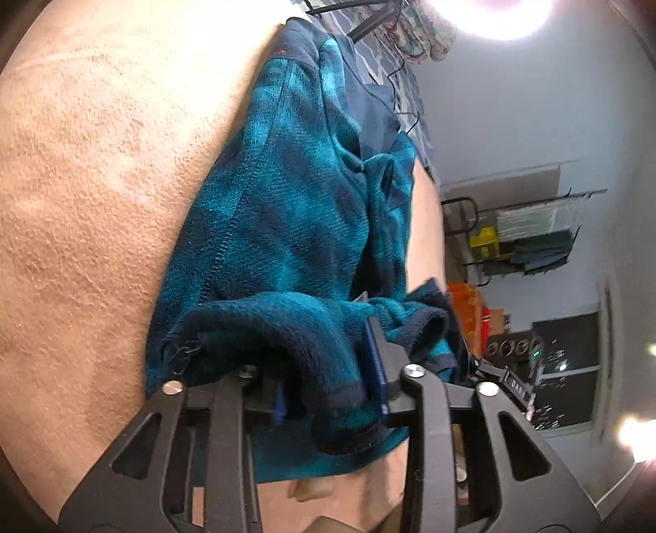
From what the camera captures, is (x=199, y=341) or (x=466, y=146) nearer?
(x=199, y=341)

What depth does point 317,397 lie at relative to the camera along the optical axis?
3.09 inches

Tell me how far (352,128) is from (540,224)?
8.757 feet

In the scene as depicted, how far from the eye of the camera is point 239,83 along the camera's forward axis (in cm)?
16.1

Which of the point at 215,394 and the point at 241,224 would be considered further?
the point at 241,224

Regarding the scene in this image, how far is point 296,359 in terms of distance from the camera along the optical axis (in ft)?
0.27

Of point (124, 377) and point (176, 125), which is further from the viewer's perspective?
point (176, 125)

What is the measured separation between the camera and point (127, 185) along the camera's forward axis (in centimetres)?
9.8

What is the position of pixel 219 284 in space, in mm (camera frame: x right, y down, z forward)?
(-50, 11, 113)

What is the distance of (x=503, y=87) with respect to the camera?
3.829 feet

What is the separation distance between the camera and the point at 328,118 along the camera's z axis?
179mm

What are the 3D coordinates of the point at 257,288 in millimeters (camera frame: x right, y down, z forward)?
(-35, 14, 126)

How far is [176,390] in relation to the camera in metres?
0.06

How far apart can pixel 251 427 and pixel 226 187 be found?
4.29 inches

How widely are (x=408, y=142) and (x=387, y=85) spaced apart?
38.3cm

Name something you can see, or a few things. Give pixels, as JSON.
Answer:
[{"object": "tan blanket", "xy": [74, 197]}]

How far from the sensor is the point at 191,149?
0.13 metres

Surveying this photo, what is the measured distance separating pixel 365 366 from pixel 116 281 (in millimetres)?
120
